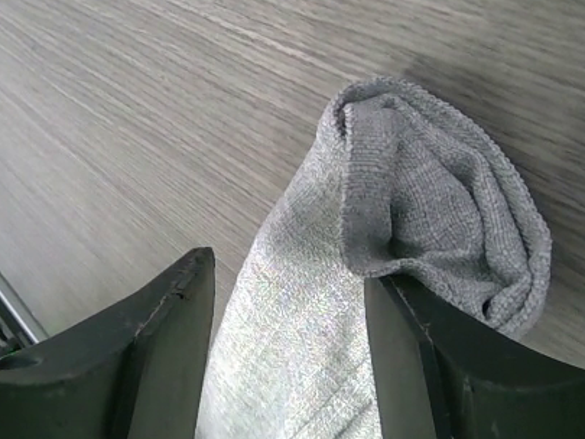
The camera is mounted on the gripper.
Is the spot at (x=426, y=341) further back in the scene than the spot at (x=582, y=120)?
(1) No
(2) Yes
Answer: (1)
Order the spot at (x=94, y=366) and the spot at (x=57, y=182) by distance to the camera: which is closest?
(1) the spot at (x=94, y=366)
(2) the spot at (x=57, y=182)
Answer: (1)
Estimate how far from the lens the spot at (x=23, y=31) is.
(1) 0.139m
(2) 0.199m
(3) 0.408m
(4) 0.284m
Answer: (4)
Between the spot at (x=291, y=55) and the spot at (x=240, y=179), which is nearer the lens?
(1) the spot at (x=240, y=179)
(2) the spot at (x=291, y=55)
Answer: (2)
Distance of the spot at (x=582, y=120) relative to the spot at (x=23, y=31)?
(1) 0.144m
(2) 0.519m
(3) 0.983m
(4) 0.274m
Answer: (4)
